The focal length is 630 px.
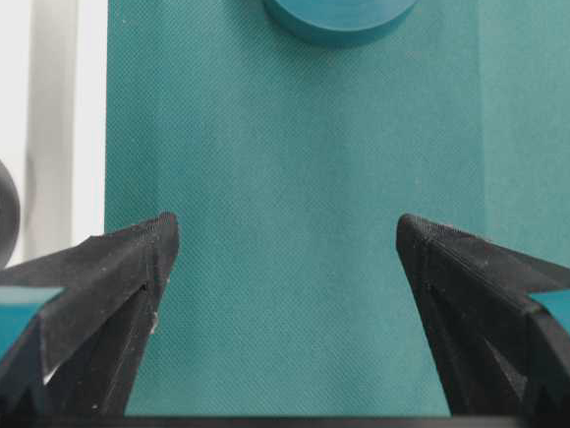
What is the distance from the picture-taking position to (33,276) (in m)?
0.112

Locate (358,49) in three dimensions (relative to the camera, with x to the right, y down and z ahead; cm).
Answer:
(2.9, -6.6, 25.1)

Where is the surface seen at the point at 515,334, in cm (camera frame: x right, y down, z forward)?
(3.5, 1.8, 9.6)

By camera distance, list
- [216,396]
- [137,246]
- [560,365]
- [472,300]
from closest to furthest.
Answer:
[560,365] < [472,300] < [137,246] < [216,396]

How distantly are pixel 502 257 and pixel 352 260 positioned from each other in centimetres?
12.1

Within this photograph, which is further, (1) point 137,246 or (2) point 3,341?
(1) point 137,246

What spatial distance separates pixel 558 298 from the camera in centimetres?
9.9

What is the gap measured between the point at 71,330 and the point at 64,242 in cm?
13.7

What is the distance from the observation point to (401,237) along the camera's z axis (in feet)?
0.532

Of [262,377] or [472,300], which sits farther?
[262,377]

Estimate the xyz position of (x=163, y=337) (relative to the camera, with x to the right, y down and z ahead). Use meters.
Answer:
(-0.046, 0.046, 0.234)

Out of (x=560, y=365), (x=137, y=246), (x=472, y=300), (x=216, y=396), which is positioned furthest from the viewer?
(x=216, y=396)

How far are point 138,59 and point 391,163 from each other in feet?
0.355

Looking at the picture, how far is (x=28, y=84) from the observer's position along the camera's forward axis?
24.1cm

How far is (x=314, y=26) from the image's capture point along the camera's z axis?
0.234m

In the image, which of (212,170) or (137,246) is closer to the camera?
(137,246)

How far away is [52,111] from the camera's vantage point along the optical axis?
0.240m

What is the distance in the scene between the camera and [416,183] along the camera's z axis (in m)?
0.245

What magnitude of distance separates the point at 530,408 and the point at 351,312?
14.6cm

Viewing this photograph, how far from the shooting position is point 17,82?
0.241 meters

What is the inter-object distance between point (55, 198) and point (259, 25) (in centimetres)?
10.5

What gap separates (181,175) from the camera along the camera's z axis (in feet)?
0.793

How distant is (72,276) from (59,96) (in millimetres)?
149
